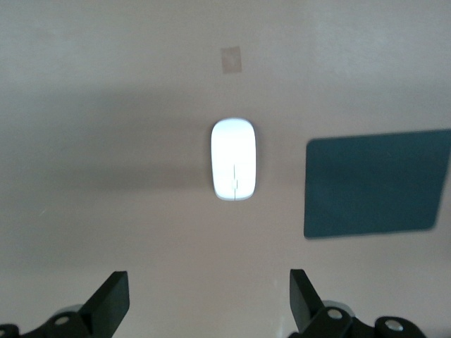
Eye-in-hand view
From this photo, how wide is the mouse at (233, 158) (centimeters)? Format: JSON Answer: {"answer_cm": 6.1}
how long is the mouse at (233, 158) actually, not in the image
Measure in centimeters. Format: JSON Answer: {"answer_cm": 11.6}
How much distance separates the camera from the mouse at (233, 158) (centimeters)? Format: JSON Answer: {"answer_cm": 36.7}
